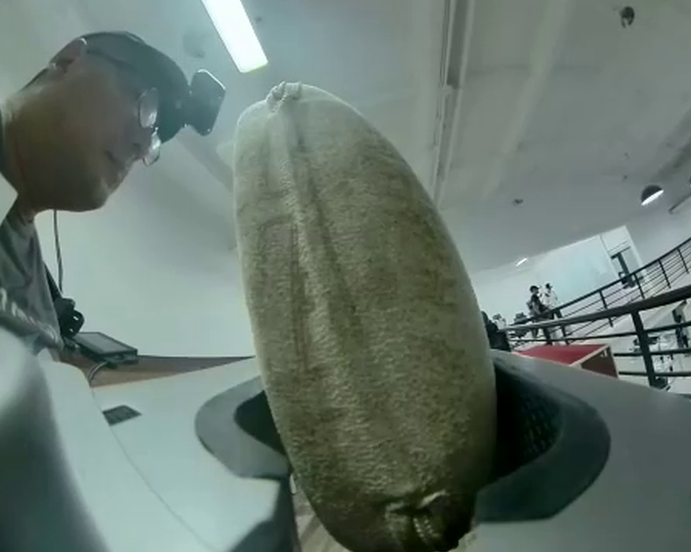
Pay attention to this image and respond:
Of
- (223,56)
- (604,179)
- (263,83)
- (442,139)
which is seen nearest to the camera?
(223,56)

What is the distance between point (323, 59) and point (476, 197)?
425.3 centimetres

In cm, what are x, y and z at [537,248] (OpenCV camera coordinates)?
(430.8, -50.9, 409.9)

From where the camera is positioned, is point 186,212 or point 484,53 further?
point 186,212

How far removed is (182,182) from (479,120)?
4054 mm

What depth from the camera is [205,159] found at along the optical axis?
7.800 feet

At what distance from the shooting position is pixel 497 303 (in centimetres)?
855.7

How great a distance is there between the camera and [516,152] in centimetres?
311.4

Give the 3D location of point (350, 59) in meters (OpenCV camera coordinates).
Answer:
(-0.057, -2.018, 1.646)

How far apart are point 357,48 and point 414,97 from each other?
2.809 feet

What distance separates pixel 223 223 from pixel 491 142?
4.38 metres

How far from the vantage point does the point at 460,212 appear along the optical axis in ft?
15.30

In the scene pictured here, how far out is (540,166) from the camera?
11.309 feet

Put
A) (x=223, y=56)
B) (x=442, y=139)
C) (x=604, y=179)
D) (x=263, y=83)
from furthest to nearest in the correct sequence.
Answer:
(x=604, y=179), (x=442, y=139), (x=263, y=83), (x=223, y=56)

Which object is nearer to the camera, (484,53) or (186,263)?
(484,53)

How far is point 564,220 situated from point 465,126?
3882 millimetres

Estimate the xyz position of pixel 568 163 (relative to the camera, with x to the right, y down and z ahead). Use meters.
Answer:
(4.924, -2.415, 3.294)

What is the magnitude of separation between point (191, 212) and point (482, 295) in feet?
32.62

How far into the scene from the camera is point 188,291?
8.719 feet

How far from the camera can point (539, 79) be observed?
1652mm

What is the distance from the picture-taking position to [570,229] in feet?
12.66

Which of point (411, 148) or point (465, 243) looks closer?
point (411, 148)

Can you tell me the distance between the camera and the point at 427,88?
6.079 ft
